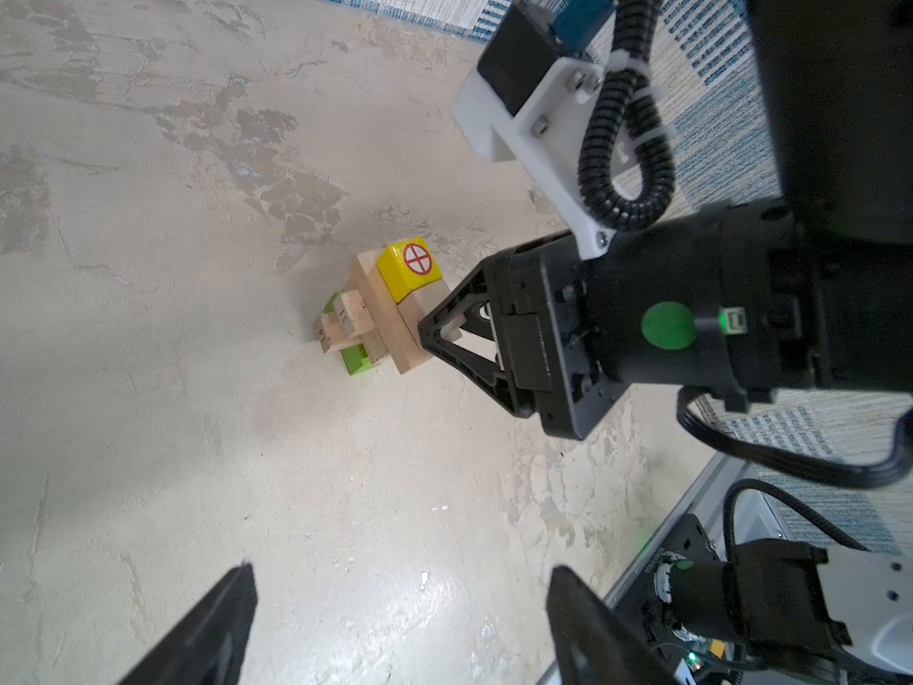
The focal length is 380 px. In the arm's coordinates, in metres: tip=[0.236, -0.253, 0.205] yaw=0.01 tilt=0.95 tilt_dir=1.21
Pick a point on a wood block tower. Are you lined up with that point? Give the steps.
Wood block tower: at (380, 320)
Going straight down, the gripper lands at: (264, 522)
Gap right in the image: about 0.040 m
Gap up in the image: about 0.108 m
Image right, in the arm's axes = (cos(yaw), sin(yaw)) = (cos(0.01), sin(0.01)) = (1.000, 0.010)
Image up, in the arm's axes = (-sin(yaw), cos(yaw)) = (-0.010, 1.000)
Move = gap right * image right + gap up * image up = 0.040 * (1.000, 0.010) + 0.108 * (-0.010, 1.000) = (0.039, 0.108) m
Goal = tip + move = (0.236, -0.253) + (0.039, 0.108) = (0.275, -0.145) m
Distance to move = sqrt(0.039^2 + 0.108^2) = 0.115 m
Lined up (within 0.02 m)? 0.115 >= 0.02, so no
